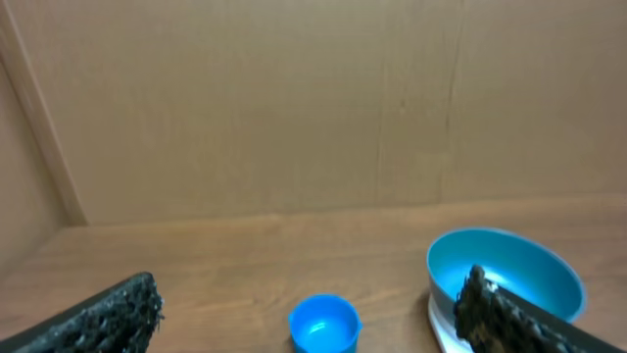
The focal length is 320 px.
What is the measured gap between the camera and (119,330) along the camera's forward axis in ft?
0.26

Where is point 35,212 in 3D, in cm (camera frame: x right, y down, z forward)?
(-58.3, 7.4, 65.9)

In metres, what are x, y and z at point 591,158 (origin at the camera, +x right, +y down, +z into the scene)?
(0.616, -0.042, 0.702)

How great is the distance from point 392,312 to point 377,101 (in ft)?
1.26

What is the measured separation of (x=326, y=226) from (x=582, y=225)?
0.51 metres

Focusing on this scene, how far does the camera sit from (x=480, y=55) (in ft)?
1.98

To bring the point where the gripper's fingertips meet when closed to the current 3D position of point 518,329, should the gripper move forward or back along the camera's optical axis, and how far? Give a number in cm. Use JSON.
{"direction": "back", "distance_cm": 2.3}

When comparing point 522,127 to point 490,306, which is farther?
point 522,127

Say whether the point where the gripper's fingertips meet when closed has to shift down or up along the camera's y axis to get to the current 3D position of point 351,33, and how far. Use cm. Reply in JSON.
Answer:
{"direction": "up", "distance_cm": 29.4}

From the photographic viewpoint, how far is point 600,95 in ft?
2.11

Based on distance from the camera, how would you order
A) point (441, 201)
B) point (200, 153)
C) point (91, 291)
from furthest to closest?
point (441, 201) → point (200, 153) → point (91, 291)

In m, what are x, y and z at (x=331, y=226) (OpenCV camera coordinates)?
(0.035, 0.102, 0.667)

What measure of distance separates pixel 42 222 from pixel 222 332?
523 millimetres

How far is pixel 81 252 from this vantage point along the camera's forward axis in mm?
629

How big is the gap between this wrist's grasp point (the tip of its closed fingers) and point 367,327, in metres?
0.39

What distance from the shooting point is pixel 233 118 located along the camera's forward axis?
632 mm

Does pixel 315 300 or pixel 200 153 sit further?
pixel 200 153

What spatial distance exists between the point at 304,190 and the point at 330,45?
0.989 feet

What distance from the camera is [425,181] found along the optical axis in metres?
0.71

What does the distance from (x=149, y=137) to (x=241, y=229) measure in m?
0.26

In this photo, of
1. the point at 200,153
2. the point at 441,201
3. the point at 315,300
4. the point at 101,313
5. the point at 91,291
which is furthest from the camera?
the point at 441,201

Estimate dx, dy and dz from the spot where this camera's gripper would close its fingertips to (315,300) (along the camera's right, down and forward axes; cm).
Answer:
(0.3, 13.3, 33.4)

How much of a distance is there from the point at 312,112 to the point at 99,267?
0.49 m

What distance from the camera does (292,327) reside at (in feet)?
1.29

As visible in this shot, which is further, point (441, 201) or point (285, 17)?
point (441, 201)

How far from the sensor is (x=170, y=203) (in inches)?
27.82

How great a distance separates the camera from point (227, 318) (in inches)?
18.32
